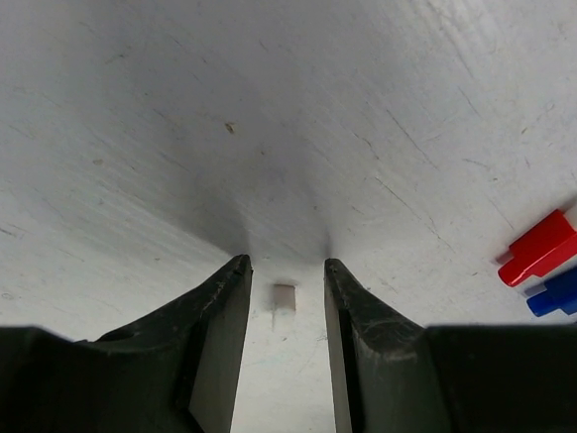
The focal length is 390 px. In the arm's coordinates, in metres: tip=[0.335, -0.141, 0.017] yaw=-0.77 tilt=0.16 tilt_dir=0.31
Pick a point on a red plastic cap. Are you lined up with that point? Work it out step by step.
Red plastic cap: pixel (552, 242)
Going straight down, the gripper lands at: (285, 256)
Gap right in the image: about 0.097 m
Gap up in the image: about 0.013 m
Image right, in the arm's axes = (cos(yaw), sin(yaw)) = (cos(-0.77), sin(-0.77)) = (0.718, -0.696)
Image up, in the arm's axes = (-sin(yaw), cos(yaw)) = (0.696, 0.718)
Move = gap right * image right + gap up * image up = 0.097 * (0.718, -0.696) + 0.013 * (0.696, 0.718) = (0.079, -0.058) m
Goal = tip + move = (0.335, -0.141) + (0.079, -0.058) = (0.414, -0.199) m
Length of the move = sqrt(0.079^2 + (-0.058)^2) = 0.098 m
Lined up (within 0.02 m)? 0.098 >= 0.02, so no
